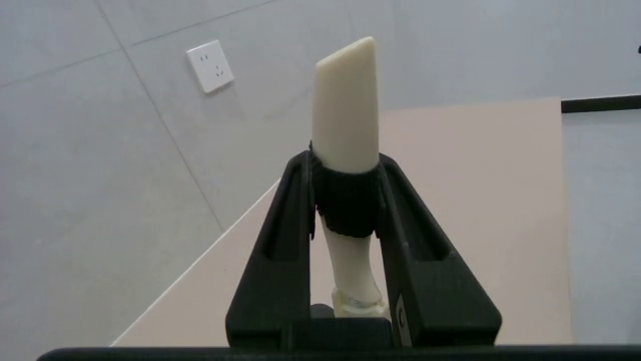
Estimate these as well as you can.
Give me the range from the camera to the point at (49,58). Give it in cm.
That's 45.2 cm.
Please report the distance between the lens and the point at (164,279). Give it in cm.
Estimated at 59.3 cm.
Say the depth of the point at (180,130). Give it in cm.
The camera is 62.4 cm from the point at (180,130).
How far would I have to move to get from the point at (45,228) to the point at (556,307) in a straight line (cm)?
~66.7 cm
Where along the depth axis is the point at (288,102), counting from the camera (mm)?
Somewhere near 910 mm.
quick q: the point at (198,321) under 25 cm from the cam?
No.
